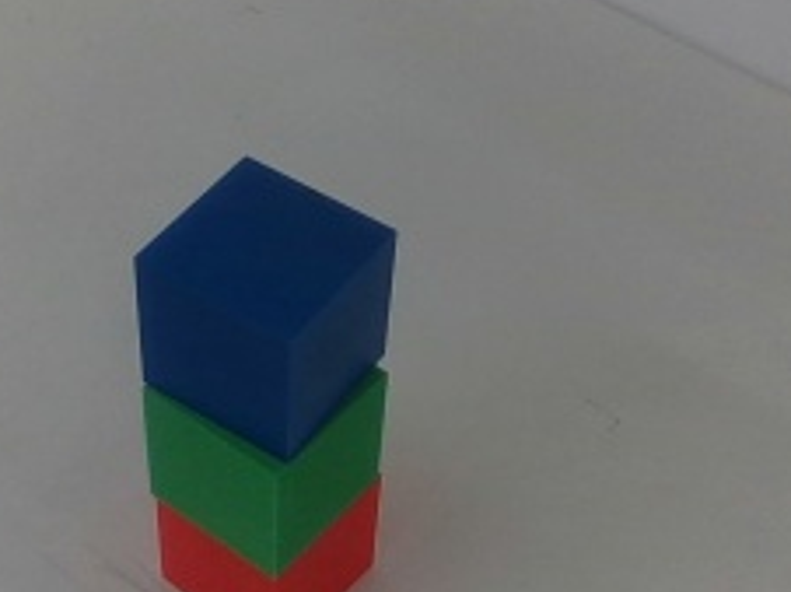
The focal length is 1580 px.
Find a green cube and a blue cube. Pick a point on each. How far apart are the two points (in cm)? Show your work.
Green cube: at (264, 499), depth ≈ 44.3 cm
Blue cube: at (264, 271), depth ≈ 41.0 cm
Gap in the image plane ≈ 6.2 cm
Depth gap = 44.3 − 41.0 = 3.3 cm
Total distance = √(gap in the image plane² + depth gap²) = √(6.2² + 3.3²) = 7.0 cm
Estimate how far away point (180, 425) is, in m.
0.449
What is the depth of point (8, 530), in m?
0.531
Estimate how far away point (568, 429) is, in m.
0.577
